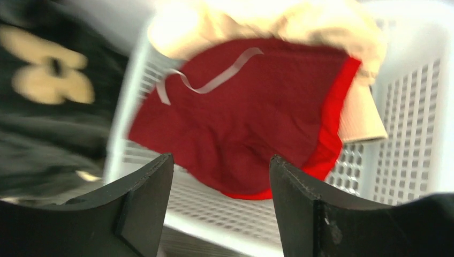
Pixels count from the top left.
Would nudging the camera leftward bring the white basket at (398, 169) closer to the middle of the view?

no

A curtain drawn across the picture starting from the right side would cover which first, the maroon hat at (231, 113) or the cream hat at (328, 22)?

the cream hat

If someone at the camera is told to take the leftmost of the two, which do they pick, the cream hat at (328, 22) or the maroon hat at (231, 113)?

the maroon hat

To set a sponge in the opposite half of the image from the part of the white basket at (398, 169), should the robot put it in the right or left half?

left

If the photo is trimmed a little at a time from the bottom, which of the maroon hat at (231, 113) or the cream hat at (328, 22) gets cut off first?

the maroon hat

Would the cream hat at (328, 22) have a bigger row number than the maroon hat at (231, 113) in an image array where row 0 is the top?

no

